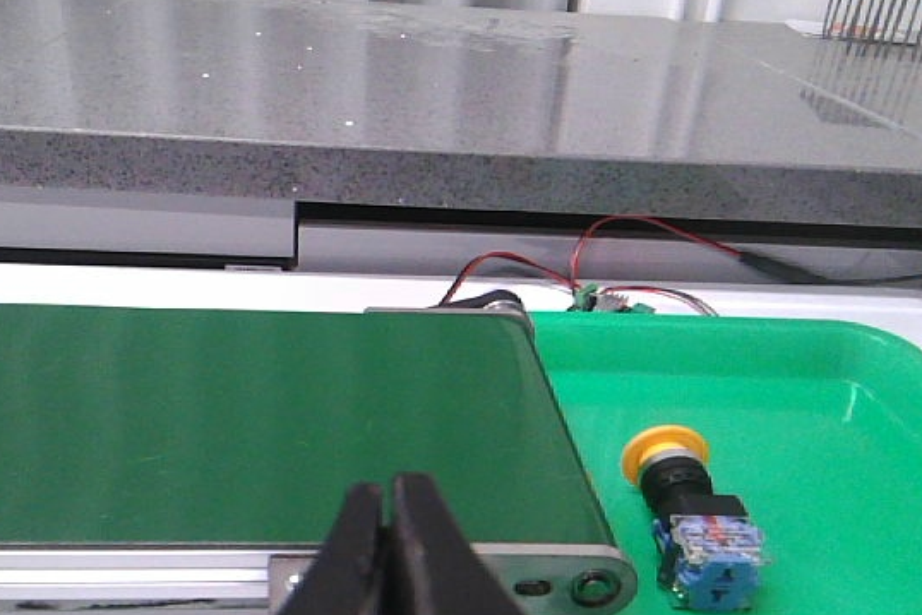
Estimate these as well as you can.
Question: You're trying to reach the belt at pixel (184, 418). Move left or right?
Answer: Left.

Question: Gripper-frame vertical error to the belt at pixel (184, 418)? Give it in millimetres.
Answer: Down: 76 millimetres.

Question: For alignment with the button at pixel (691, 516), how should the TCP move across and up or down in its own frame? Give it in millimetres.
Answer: Right: 118 millimetres, down: 122 millimetres.

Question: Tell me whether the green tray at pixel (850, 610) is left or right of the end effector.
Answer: Right.

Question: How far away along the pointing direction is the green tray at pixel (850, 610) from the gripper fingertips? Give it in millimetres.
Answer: 177 millimetres.

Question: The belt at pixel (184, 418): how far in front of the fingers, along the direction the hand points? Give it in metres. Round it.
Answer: 0.18 metres.

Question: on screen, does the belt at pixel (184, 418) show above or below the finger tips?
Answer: Above.

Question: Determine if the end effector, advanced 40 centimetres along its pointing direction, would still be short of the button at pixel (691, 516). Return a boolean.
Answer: False

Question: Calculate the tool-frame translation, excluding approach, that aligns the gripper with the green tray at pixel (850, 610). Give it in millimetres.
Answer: Right: 180 millimetres, down: 156 millimetres.

